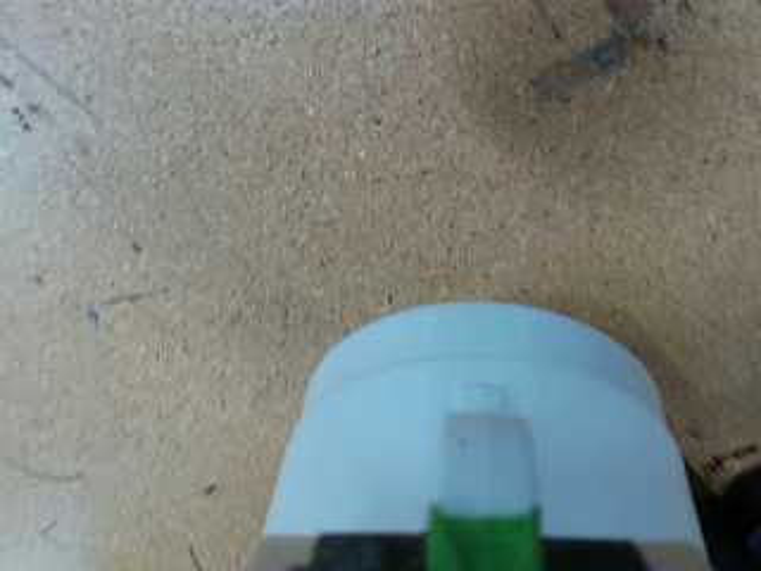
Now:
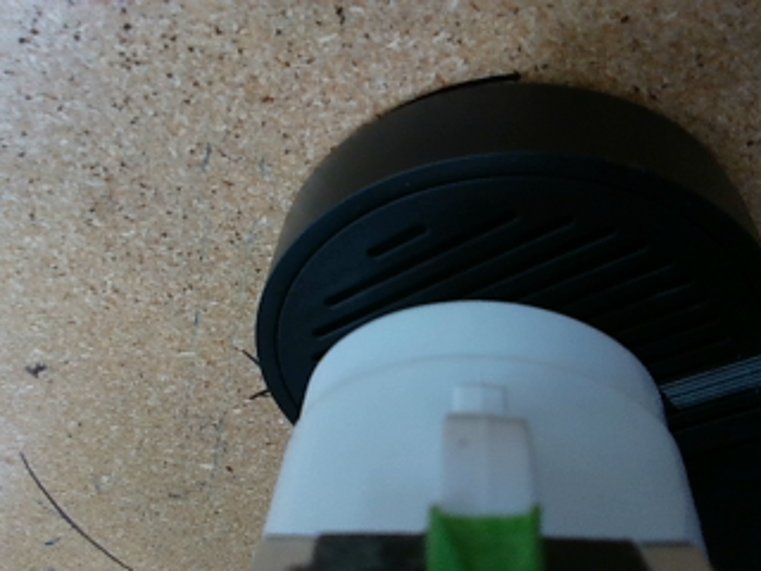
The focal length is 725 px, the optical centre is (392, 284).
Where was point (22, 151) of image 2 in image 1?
[224, 370]
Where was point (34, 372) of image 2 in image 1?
[209, 486]
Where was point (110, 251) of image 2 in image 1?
[265, 414]
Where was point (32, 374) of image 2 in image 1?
[207, 488]
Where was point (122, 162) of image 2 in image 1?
[277, 370]
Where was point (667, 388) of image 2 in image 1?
hidden
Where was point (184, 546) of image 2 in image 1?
out of view
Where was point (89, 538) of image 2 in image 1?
out of view
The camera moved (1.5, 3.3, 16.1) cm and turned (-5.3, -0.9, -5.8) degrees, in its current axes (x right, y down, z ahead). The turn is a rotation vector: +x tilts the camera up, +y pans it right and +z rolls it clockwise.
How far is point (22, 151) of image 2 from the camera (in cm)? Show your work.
Same point in image 1: (224, 370)
Lens distortion: small
With the camera's turn undone = (224, 370) rotated by (5.3, 0.9, 5.8) degrees = (232, 286)
Parallax in x = 232 - 22 = 210 px
Pixels from centre = 232 - 392 = -160 px
Depth = (focal length * move right - pixels from centre * move ahead) / parallax = (725 * 1.5 - (-160) * 16.1) / 210 = (1087.5 - (-2576)) / 210 = 3663.5 / 210 = 17.4 cm
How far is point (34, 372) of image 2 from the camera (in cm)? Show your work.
Same point in image 1: (209, 486)
Lens distortion: small
With the camera's turn undone = (209, 486) rotated by (5.3, 0.9, 5.8) degrees = (209, 396)
Parallax in x = 209 - 34 = 175 px
Pixels from centre = 209 - 392 = -183 px
Depth = (focal length * move right - pixels from centre * move ahead) / parallax = (725 * 1.5 - (-183) * 16.1) / 175 = (1087.5 - (-2946.3)) / 175 = 4033.8 / 175 = 23.1 cm
